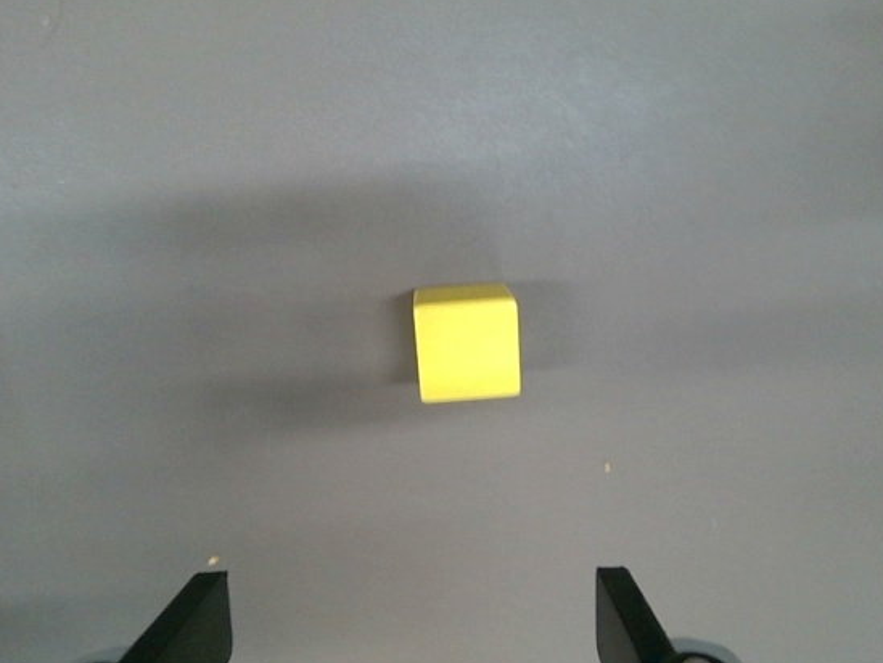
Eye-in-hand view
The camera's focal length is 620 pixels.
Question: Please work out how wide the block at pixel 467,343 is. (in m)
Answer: Around 0.051 metres across.

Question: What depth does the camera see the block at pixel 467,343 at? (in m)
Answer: Around 0.298 metres.

